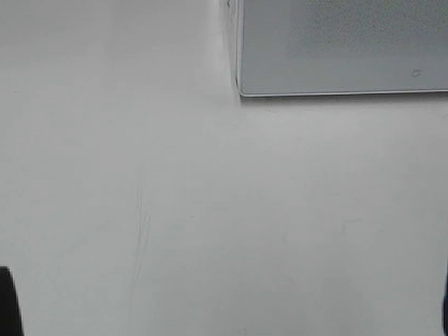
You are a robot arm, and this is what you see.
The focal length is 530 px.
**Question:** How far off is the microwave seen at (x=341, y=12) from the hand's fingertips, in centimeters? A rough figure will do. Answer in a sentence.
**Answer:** From the end effector fingertips to the microwave it is 40 cm.

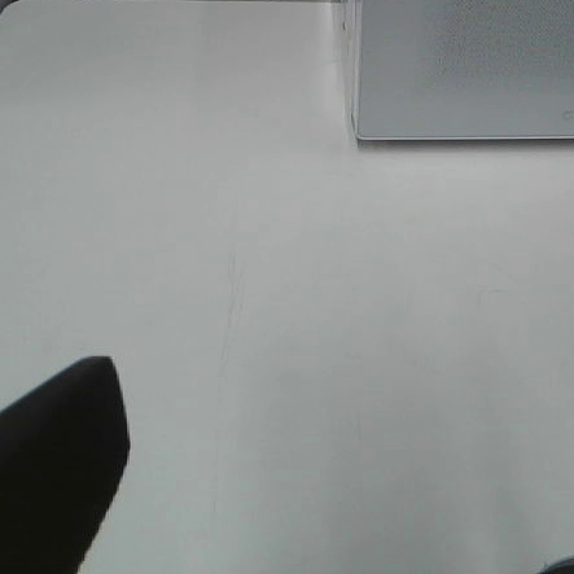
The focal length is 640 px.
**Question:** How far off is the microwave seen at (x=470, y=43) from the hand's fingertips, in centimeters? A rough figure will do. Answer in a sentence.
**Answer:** From the end effector fingertips to the microwave it is 42 cm.

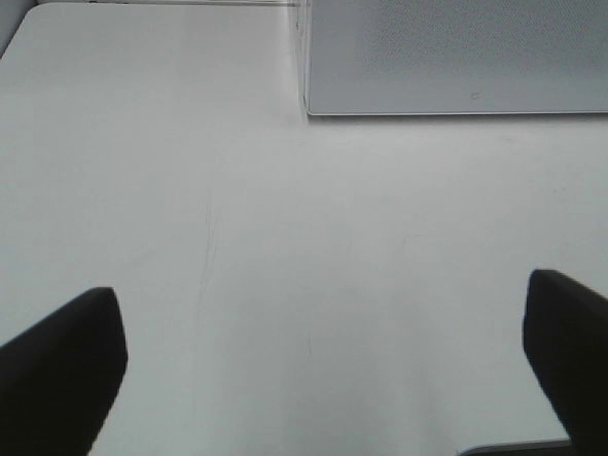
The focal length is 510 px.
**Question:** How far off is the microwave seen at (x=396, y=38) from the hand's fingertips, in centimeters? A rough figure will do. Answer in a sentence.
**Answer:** From the end effector fingertips to the microwave it is 42 cm.

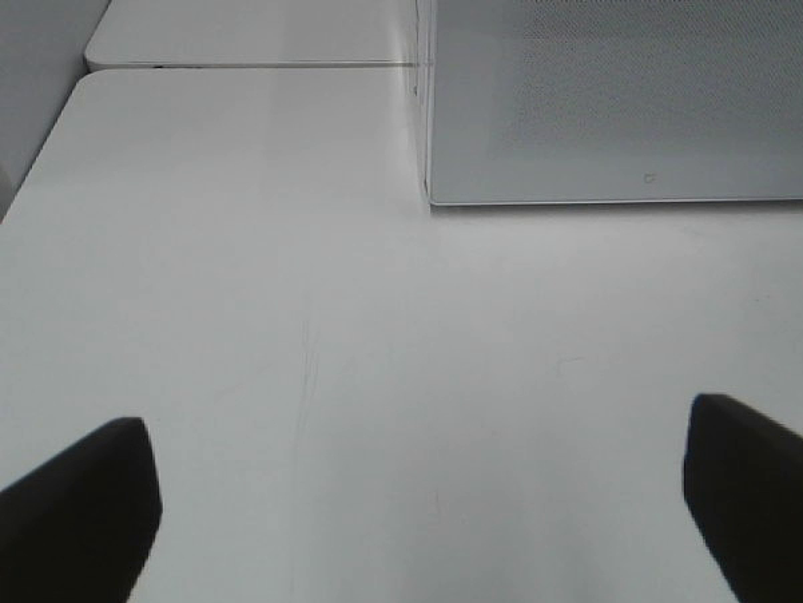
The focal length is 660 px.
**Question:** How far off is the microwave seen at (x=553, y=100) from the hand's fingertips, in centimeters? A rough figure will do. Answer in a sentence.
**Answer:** From the end effector fingertips to the microwave it is 40 cm.

